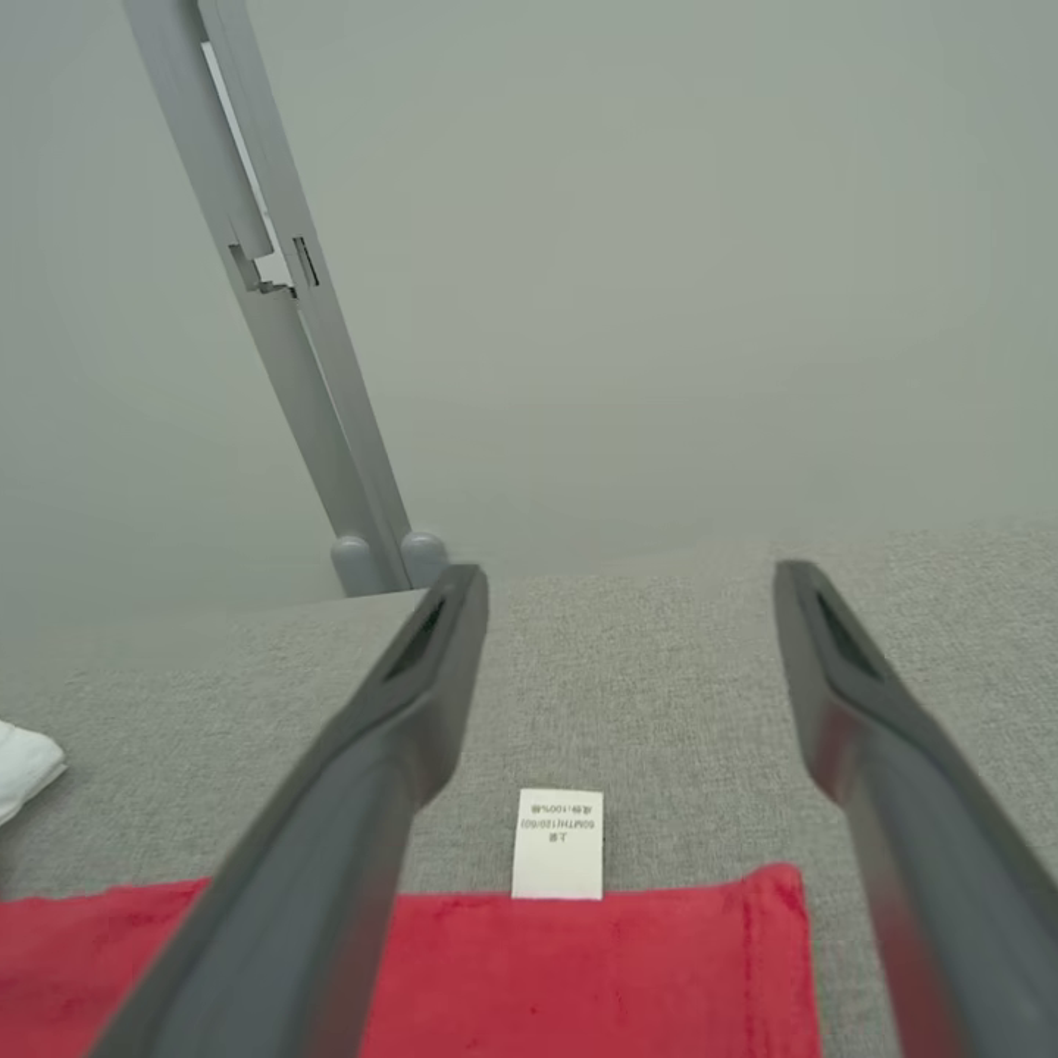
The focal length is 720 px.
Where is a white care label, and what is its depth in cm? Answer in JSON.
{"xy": [560, 813], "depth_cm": 22.5}
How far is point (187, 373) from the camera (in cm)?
60.3
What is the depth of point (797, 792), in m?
0.240
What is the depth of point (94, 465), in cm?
64.3
